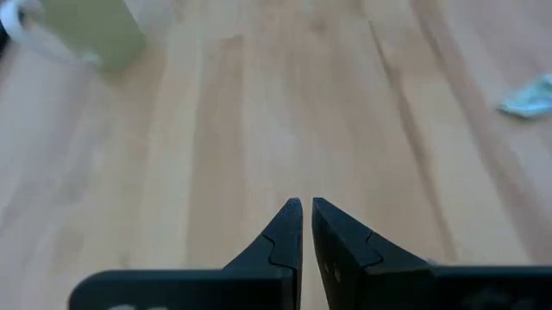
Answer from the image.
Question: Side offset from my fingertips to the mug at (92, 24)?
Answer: I'd say 20.1 cm left.

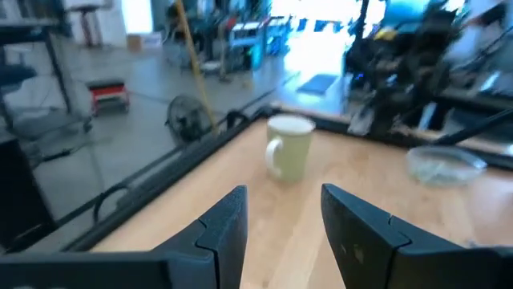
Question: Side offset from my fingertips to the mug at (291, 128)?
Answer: I'd say 5.2 cm right.

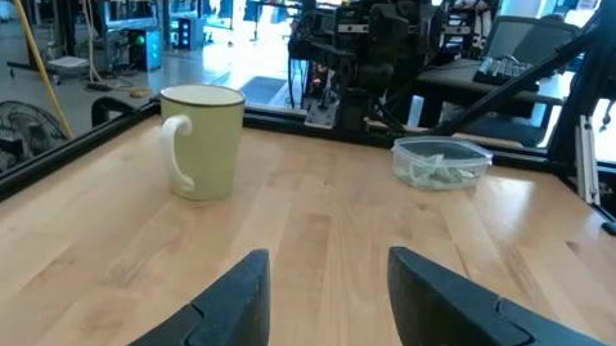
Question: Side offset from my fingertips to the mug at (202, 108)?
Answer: I'd say 10.0 cm left.

